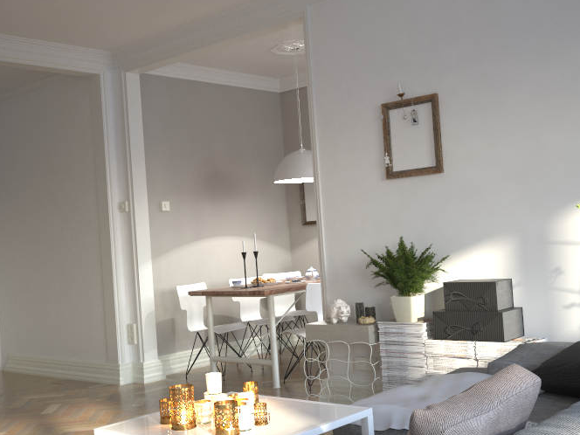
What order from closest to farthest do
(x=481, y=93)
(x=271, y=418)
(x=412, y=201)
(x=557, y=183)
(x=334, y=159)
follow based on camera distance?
(x=271, y=418), (x=557, y=183), (x=481, y=93), (x=412, y=201), (x=334, y=159)

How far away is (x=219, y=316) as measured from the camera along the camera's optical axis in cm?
735

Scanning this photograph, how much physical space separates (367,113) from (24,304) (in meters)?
4.24

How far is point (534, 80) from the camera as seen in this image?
418cm

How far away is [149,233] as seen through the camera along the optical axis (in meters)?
6.79

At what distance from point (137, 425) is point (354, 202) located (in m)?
2.61

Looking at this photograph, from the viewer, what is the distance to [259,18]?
5468 millimetres

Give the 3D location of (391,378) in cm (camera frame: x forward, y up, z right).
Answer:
(453, -94, 60)

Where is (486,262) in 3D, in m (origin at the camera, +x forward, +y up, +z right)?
(4.38, -0.25, 1.11)

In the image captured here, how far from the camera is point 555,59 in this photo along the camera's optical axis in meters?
4.10

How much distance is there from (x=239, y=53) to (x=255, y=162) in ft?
4.38

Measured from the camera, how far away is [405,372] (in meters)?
4.46

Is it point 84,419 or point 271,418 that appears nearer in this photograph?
point 271,418

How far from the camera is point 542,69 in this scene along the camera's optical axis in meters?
4.15

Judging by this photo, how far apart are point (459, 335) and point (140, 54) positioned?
359 centimetres

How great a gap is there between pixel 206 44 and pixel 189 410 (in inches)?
148

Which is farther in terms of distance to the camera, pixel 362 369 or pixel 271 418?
pixel 362 369

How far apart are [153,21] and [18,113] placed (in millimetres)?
2365

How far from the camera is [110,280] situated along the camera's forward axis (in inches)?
256

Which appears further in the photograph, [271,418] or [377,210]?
[377,210]

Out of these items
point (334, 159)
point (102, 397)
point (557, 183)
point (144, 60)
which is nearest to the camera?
point (557, 183)

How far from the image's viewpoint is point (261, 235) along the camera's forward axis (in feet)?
25.8

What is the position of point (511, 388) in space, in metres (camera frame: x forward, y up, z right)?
(1.54, -0.34, 0.44)
